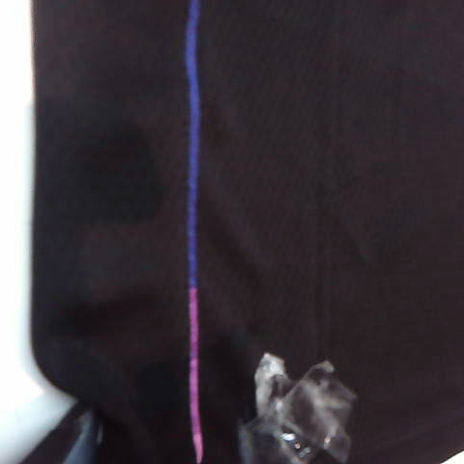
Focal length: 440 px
Depth aside, aligning with the black cloth located at <353, 215> needs a move of 5.9 cm to the right and 1.0 cm up.
The range from the camera to the black cloth located at <353, 215> is 15.4 cm.
